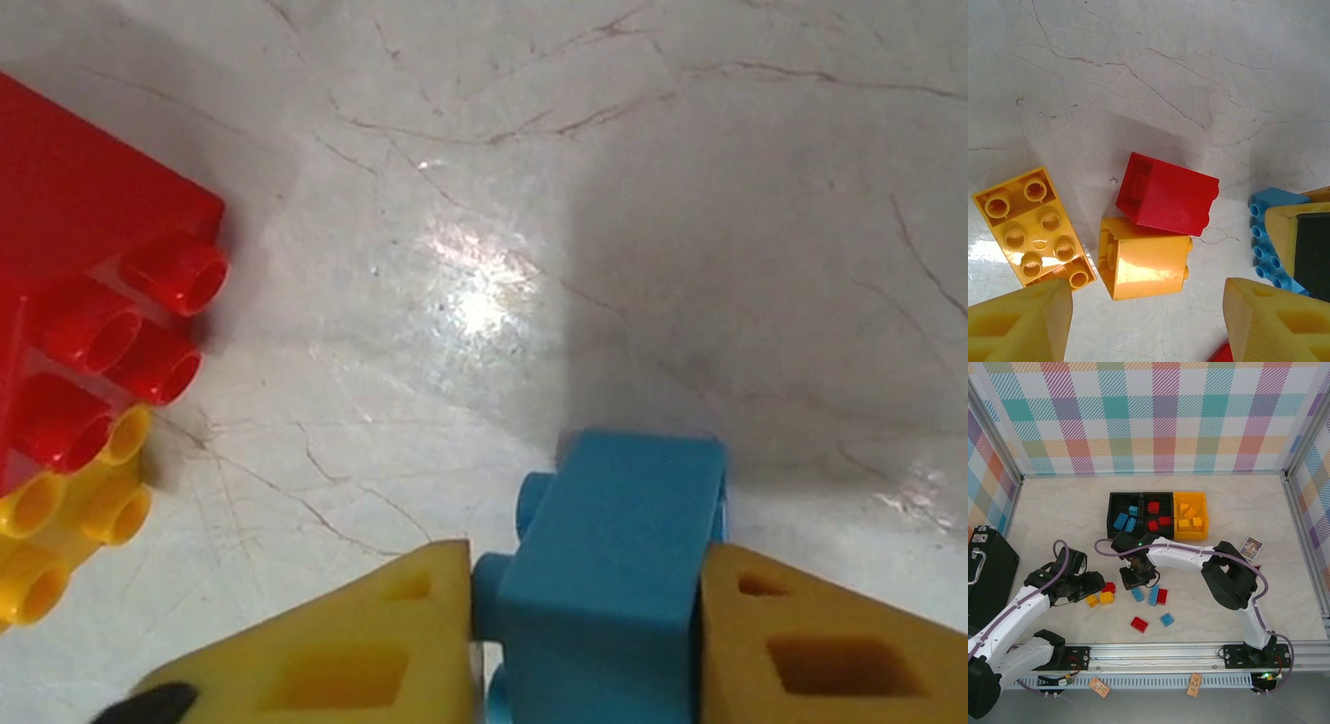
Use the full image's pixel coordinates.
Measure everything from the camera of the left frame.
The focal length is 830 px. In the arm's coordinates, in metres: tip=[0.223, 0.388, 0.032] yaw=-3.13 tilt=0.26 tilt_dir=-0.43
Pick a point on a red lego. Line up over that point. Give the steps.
Red lego: pixel (26, 248)
Going straight down, the gripper lands at: (587, 594)
Error right in the image ≈ -0.058 m
Error up in the image ≈ 0.040 m
Image right, in the arm's axes = (cos(yaw), sin(yaw)) = (cos(-3.13), sin(-3.13)) = (-1.000, -0.012)
Image up, in the arm's axes = (-sin(yaw), cos(yaw)) = (0.012, -1.000)
Move = error right · image right + error up · image up = -0.058 · (-1.000, -0.012) + 0.040 · (0.012, -1.000) = (0.058, -0.039) m
Target = tip + move = (0.223, 0.388) + (0.058, -0.039) = (0.281, 0.349) m
Length of the move = √(0.058² + (-0.039)²) = 0.070 m
Already lined up (within 0.02 m)? 0.070 ≥ 0.02, so no
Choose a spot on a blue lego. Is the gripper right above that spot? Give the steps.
Blue lego: pixel (616, 543)
Going straight down, the gripper lands at: (587, 594)
Error right in the image ≈ 0.004 m
Error up in the image ≈ 0.009 m
Image right, in the arm's axes = (cos(yaw), sin(yaw)) = (cos(-3.13), sin(-3.13)) = (-1.000, -0.012)
Image up, in the arm's axes = (-sin(yaw), cos(yaw)) = (0.012, -1.000)
Move = error right · image right + error up · image up = 0.004 · (-1.000, -0.012) + 0.009 · (0.012, -1.000) = (-0.004, -0.009) m
Target = tip + move = (0.223, 0.388) + (-0.004, -0.009) = (0.219, 0.379) m
Length of the move = √((-0.004)² + (-0.009)²) = 0.010 m
Lined up (within 0.02 m)? 0.010 < 0.02, so yes
